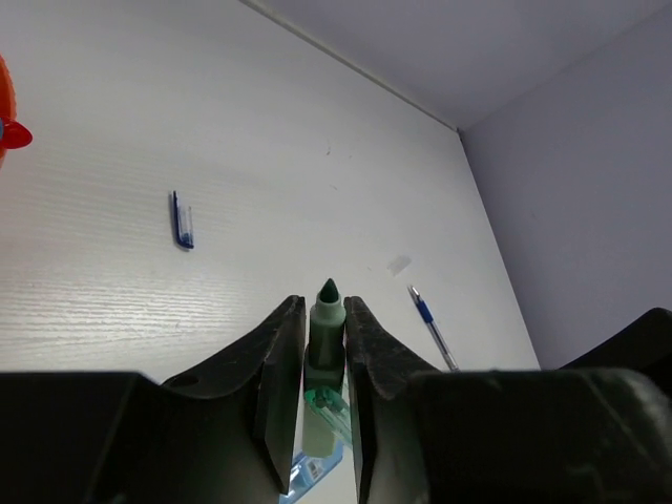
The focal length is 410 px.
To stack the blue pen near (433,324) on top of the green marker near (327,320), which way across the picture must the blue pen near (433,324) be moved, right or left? left
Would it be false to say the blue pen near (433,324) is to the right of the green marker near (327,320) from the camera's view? no
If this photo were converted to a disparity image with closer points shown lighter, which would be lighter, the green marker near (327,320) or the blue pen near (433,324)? the green marker
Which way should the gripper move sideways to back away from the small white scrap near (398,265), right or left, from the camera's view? left
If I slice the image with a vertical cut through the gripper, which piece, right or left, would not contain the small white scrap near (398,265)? left
